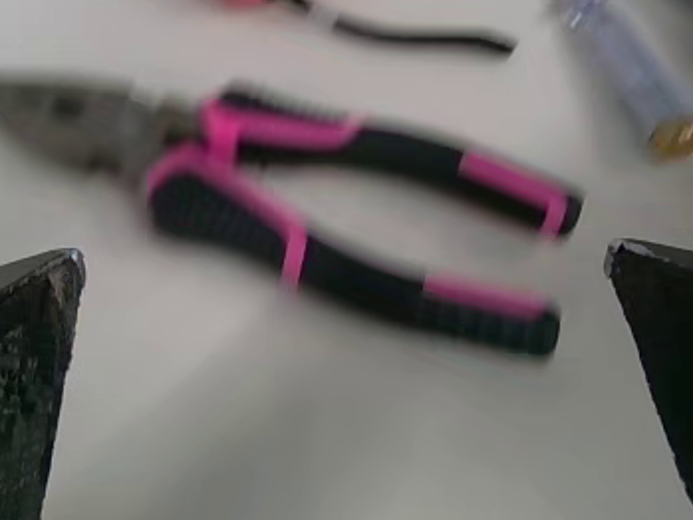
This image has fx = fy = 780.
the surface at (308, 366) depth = 0.166 meters
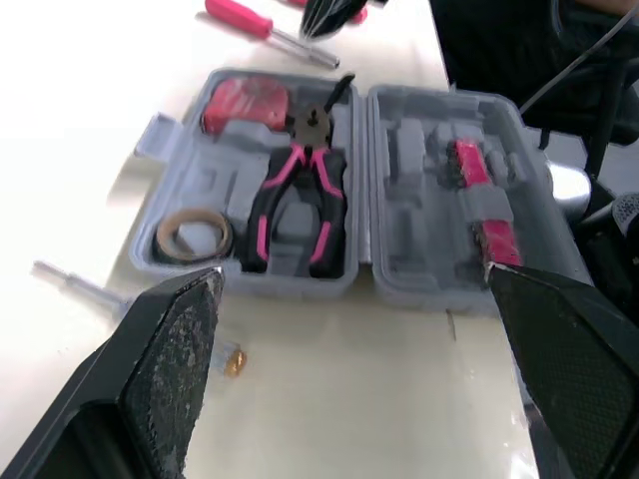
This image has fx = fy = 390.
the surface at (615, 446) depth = 0.060 meters
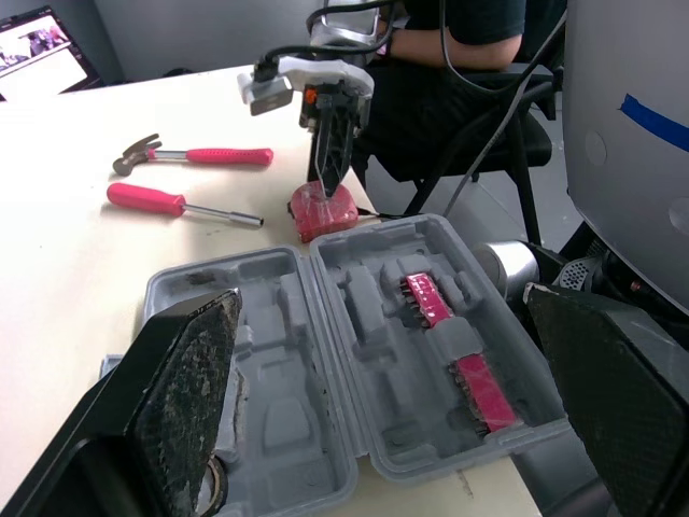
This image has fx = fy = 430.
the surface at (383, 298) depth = 0.305 meters
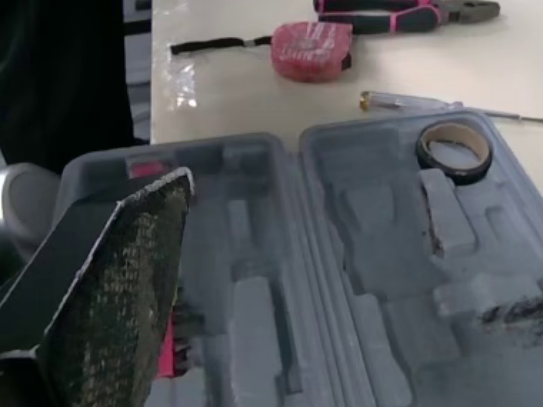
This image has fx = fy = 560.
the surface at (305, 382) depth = 0.232 meters
